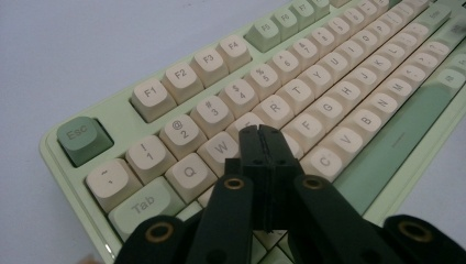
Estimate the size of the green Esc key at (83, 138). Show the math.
True size: about 1.9 cm
Opposite edges: (72, 120), (94, 156)
Size in pixels = sqrt((94 - 72)^2 + (156 - 120)^2) = 42 px
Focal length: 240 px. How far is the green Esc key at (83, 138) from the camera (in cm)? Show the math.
Depth = focal length * true size / size in pixels = 240 * 1.9 / 42 = 10.9 cm
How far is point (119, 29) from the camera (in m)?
0.21
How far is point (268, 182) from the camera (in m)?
0.07
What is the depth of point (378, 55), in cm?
15.9
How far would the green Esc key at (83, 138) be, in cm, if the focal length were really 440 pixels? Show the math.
Depth = focal length * true size / size in pixels = 440 * 1.9 / 42 = 19.9 cm
